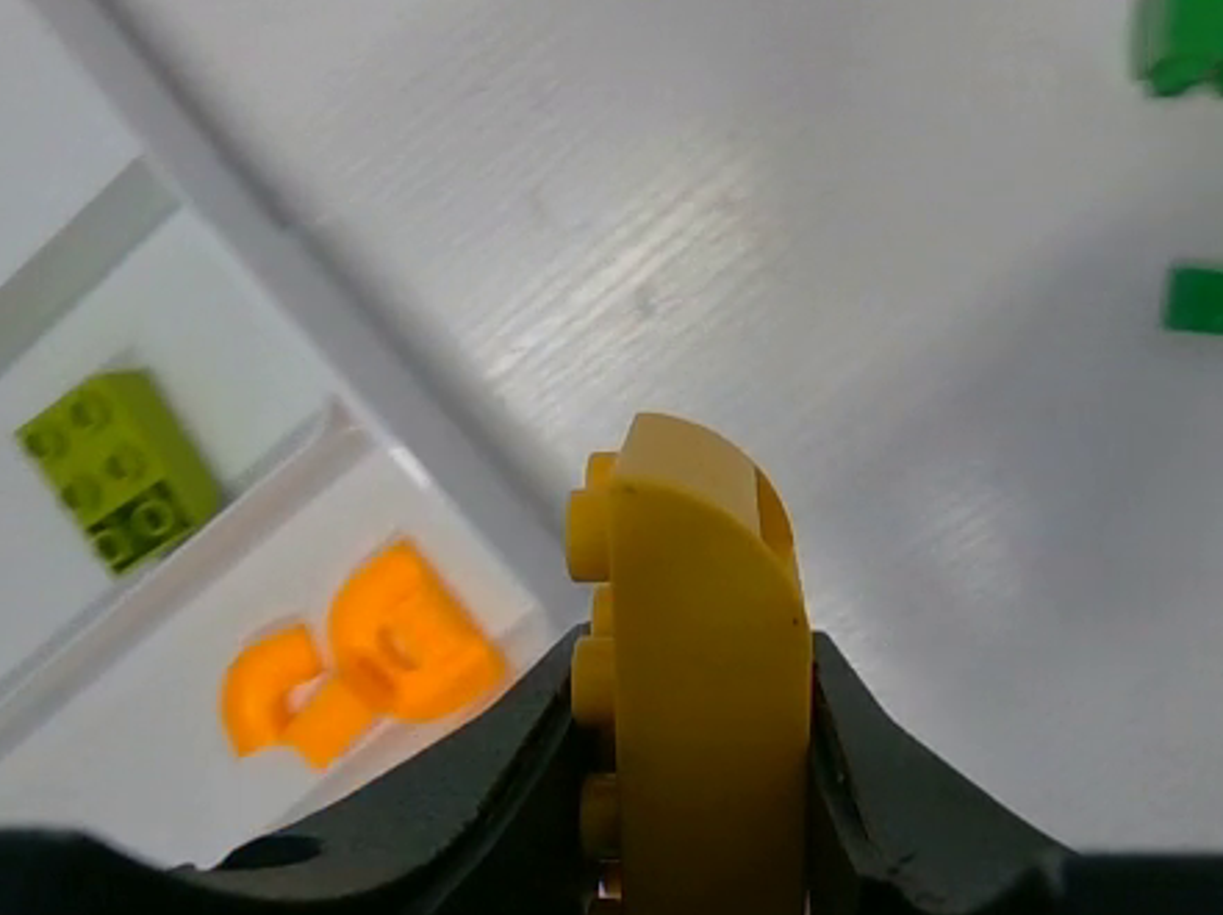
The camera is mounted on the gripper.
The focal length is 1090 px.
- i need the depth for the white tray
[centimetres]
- 30 centimeters.
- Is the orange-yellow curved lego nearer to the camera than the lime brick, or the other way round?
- The orange-yellow curved lego.
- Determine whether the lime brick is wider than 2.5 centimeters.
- Yes.
